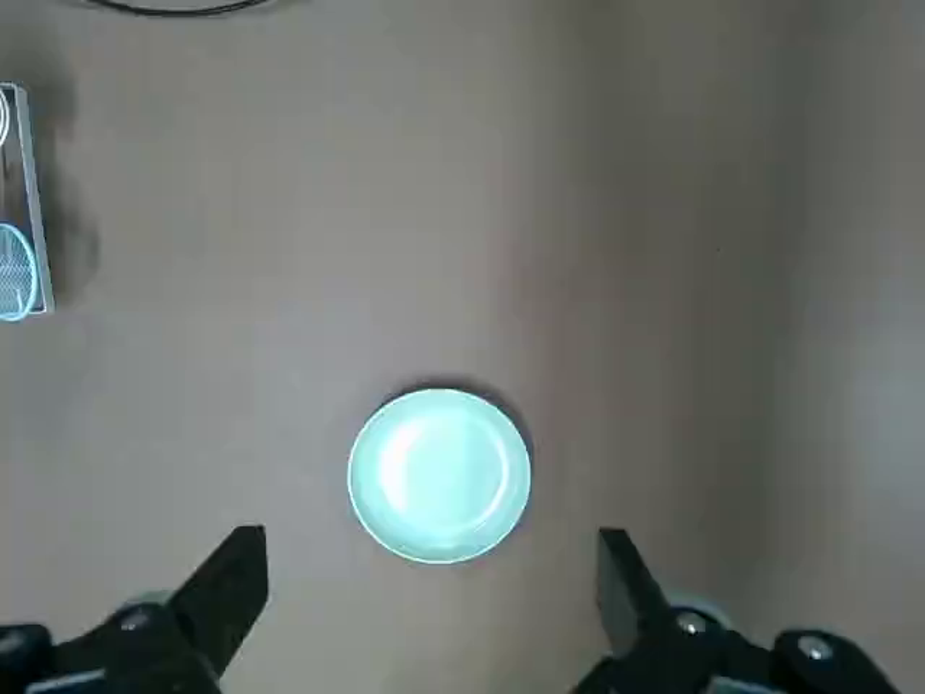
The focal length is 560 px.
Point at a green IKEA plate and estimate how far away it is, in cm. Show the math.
Location: (438, 473)
Edge pixels: (349, 476), (529, 476)
Span in the image = 529 - 349 = 180 px
Physical span ≈ 19.9 cm
Depth = focal length · physical span / span in the image = 560 · 19.9 / 180 = 61.9 cm
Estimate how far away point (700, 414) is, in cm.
63.0
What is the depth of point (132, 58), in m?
0.57
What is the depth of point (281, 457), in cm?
63.1
